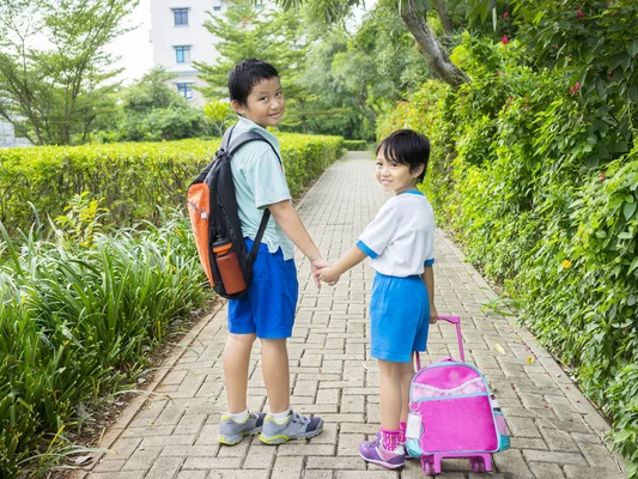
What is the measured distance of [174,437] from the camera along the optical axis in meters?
3.33

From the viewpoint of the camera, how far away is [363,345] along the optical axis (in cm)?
477

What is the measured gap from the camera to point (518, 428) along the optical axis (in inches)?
134

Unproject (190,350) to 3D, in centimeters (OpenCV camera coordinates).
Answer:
(-95, 82, 468)

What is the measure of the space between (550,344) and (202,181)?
2.66 meters

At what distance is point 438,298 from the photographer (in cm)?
600

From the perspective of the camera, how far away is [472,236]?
719cm

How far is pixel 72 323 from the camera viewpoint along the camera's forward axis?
3.86 m

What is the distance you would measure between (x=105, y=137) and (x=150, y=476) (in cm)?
3372

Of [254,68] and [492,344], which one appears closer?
[254,68]

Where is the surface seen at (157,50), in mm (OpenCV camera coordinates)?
(-15842, -18480, 62066)

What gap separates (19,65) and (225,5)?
39603 millimetres

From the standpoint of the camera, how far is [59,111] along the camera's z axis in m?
26.2

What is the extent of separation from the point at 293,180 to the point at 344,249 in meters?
5.57

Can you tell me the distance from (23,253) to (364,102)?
3999 centimetres

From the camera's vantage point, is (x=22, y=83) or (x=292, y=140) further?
(x=22, y=83)

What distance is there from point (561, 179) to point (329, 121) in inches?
1899

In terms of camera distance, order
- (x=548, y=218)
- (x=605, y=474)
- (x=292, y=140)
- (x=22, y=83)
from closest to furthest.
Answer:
(x=605, y=474)
(x=548, y=218)
(x=292, y=140)
(x=22, y=83)

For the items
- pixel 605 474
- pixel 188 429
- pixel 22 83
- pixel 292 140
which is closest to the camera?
pixel 605 474

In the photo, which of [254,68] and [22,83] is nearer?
[254,68]

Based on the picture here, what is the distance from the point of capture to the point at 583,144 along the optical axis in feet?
12.3

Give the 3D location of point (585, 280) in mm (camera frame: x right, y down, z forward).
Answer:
(1461, 226, 3504)

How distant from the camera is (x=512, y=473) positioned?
2.94 meters
